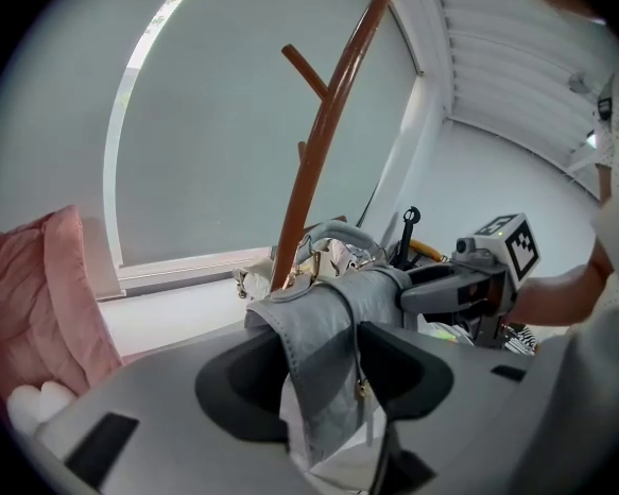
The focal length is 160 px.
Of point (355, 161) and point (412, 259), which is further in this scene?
point (412, 259)

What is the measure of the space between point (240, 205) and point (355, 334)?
667 mm

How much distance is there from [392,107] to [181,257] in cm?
169.5

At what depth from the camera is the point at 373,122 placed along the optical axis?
2.971ft

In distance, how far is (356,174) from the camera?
1.09 metres

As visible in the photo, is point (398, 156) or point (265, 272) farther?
point (398, 156)

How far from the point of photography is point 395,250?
165.7cm

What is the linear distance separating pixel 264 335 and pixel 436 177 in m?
2.60

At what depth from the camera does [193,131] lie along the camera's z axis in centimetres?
38.3

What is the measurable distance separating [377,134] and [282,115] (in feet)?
2.78

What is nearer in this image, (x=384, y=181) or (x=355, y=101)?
(x=355, y=101)

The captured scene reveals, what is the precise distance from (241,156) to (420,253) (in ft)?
6.83

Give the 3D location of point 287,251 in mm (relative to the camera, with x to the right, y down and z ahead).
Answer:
(-36, 6, 257)

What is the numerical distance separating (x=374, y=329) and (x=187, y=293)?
89.9 centimetres

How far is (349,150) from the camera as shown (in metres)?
0.91

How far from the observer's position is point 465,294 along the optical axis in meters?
0.11

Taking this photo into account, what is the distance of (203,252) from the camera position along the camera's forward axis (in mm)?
611

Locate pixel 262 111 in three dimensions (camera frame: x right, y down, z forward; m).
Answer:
(-0.184, -0.508, 0.483)

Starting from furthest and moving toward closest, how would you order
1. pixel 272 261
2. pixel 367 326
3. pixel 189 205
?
pixel 272 261 → pixel 189 205 → pixel 367 326

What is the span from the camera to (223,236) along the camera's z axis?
2.123 feet

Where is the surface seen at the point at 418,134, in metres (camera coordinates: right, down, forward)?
(0.979, -1.044, 1.082)

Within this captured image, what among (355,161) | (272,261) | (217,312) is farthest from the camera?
(355,161)

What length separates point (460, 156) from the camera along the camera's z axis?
57.73 inches
